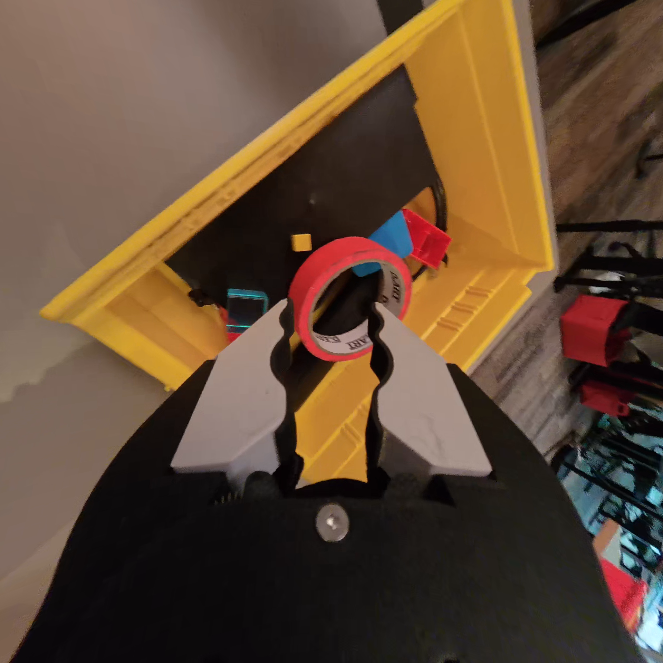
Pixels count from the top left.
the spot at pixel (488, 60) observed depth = 0.178 m.
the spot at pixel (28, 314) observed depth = 0.172 m.
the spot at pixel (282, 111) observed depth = 0.209 m.
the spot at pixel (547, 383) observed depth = 2.218 m.
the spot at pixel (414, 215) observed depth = 0.239 m.
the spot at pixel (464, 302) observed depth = 0.277 m.
